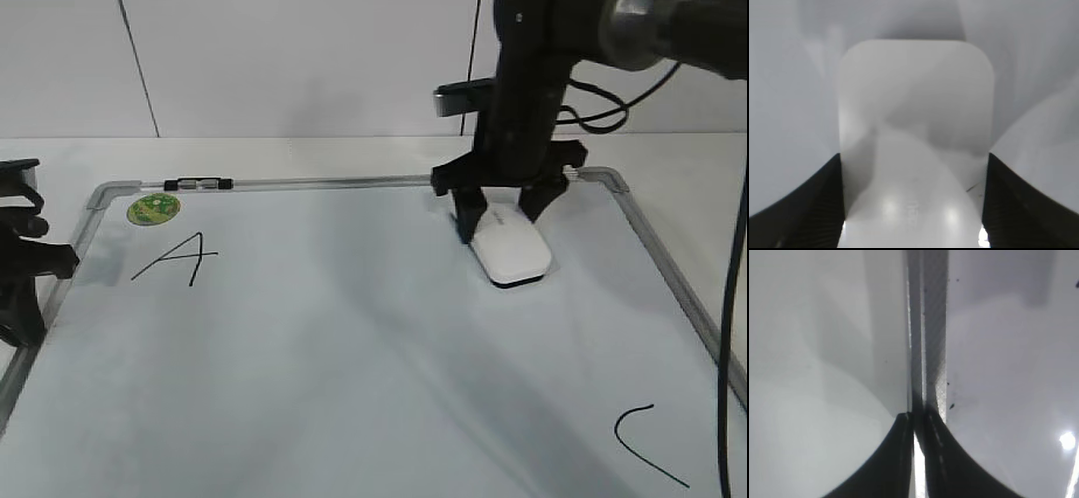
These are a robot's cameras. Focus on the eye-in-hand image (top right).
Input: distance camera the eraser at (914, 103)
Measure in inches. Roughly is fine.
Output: It's about 4 inches away.
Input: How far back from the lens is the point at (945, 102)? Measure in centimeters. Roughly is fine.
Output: Around 10 centimeters.
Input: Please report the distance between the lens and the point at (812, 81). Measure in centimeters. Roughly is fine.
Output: Maybe 12 centimeters.
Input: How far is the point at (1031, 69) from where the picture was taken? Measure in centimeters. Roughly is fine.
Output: 11 centimeters or so.
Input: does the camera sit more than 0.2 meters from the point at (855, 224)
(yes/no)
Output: no
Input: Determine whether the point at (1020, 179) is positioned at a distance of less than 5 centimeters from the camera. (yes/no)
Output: no
